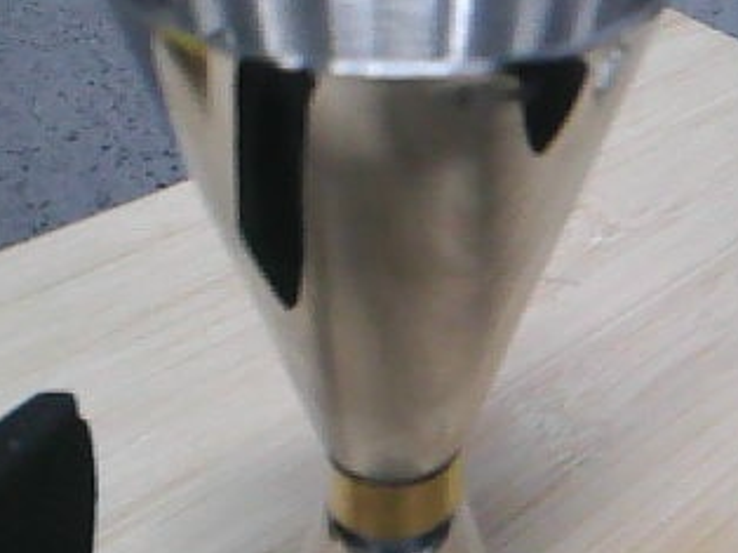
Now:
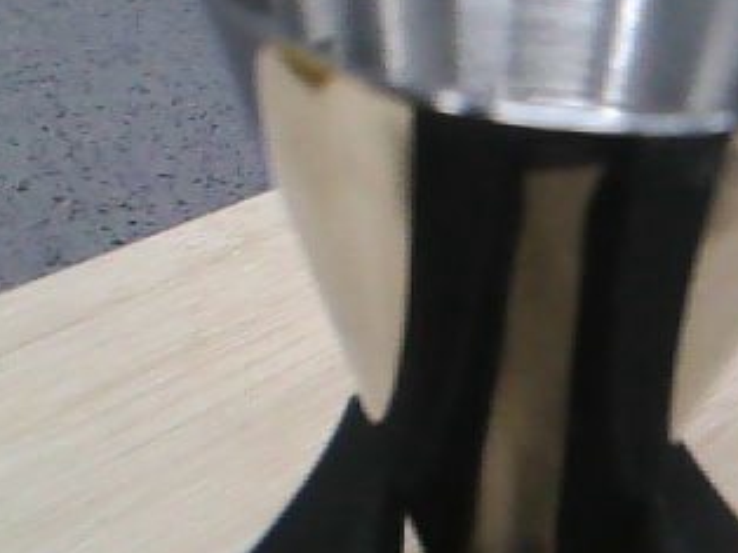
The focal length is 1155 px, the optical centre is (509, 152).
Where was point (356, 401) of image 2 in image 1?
moved
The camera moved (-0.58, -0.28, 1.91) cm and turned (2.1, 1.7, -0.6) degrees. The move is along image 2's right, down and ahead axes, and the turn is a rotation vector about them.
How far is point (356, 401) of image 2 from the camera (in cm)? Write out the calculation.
Match in image 1: it moved, so can't triangulate
Depth ~ 10.2 cm
